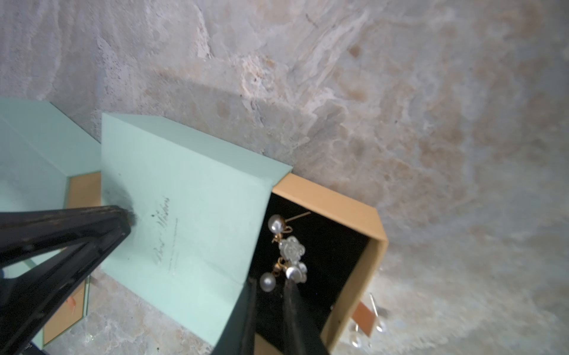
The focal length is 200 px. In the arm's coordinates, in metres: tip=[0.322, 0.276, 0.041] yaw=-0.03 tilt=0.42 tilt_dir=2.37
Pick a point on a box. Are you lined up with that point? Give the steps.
Box: at (50, 156)
Spot straight below the gripper: (274, 289)
Gap right in the picture ≈ -0.141 m
Gap up in the picture ≈ 0.056 m
Picture right, in the arm's axes = (cos(yaw), sin(yaw)) = (cos(-0.03), sin(-0.03)) = (1.000, -0.030)
Picture up, in the arm's axes = (-sin(yaw), cos(yaw)) = (0.030, 1.000)
Move = gap right × picture right + gap up × picture up = -0.141 × (1.000, -0.030) + 0.056 × (0.030, 1.000) = (-0.139, 0.060) m
New position = tip + move = (0.322, 0.276) + (-0.139, 0.060) = (0.183, 0.336) m
Length of the move = √((-0.139)² + 0.060²) = 0.151 m
Lined up (within 0.02 m)? 0.151 ≥ 0.02, so no
